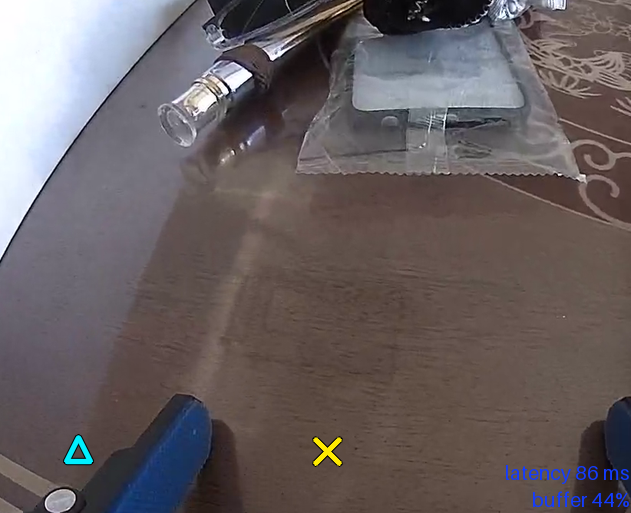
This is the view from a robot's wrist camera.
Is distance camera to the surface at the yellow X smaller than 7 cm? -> no
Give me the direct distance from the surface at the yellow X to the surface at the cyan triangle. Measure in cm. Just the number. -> 7.7
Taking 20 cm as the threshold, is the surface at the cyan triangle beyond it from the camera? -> no
